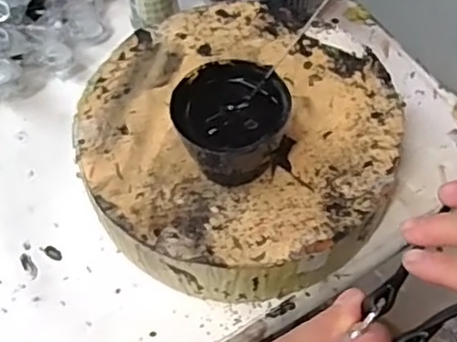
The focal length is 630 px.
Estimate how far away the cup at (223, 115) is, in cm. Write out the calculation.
Opposite edges: (230, 59), (230, 187)
True span ≈ 7.2 cm
Apparent span = 187 − 59 = 128 px
Distance from the camera = focal length × true span / apparent span = 630 × 7.2 / 128 = 35.4 cm
